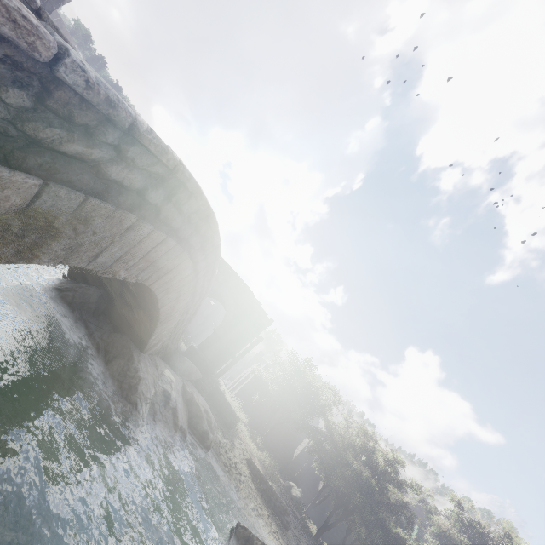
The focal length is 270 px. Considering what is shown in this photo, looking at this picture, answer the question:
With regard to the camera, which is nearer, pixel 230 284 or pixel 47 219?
pixel 47 219

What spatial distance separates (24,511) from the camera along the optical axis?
4.48 m

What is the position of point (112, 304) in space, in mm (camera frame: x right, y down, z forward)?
(-5118, 1024, 8734)

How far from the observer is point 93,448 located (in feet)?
21.9

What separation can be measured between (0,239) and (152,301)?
4.45m

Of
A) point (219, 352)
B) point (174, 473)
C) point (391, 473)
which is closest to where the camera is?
point (174, 473)

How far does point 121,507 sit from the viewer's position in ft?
21.5

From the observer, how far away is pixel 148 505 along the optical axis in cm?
696

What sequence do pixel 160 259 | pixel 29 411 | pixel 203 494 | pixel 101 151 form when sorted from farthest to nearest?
1. pixel 203 494
2. pixel 29 411
3. pixel 160 259
4. pixel 101 151

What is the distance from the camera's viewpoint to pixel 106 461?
268 inches

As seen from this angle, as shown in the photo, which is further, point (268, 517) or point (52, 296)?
point (268, 517)

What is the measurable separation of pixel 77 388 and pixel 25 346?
1660 mm

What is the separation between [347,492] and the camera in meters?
18.9

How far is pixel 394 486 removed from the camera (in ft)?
64.2

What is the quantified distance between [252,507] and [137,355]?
35.2ft

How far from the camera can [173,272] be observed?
5.16 metres

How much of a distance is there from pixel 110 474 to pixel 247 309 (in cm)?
1281

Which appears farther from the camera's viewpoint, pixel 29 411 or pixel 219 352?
pixel 219 352

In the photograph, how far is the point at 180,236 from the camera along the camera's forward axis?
172 inches

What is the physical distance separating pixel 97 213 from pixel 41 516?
18.6 ft

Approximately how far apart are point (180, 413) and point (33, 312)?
5.83 metres

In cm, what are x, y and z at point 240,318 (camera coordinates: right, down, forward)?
(-224, 320, 1912)

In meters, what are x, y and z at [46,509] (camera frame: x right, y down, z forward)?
(-4.05, 4.25, 4.88)
